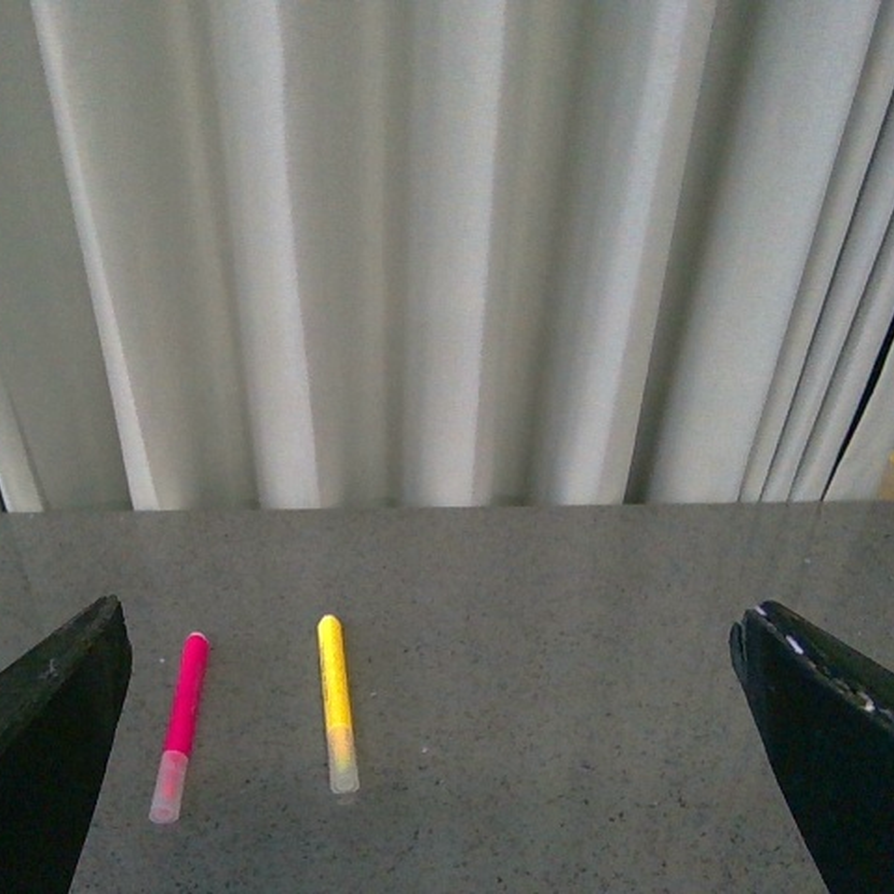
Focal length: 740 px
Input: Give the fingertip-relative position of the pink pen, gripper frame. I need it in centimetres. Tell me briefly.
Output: About 11.3 cm to the left, 28.7 cm down and 21.1 cm forward.
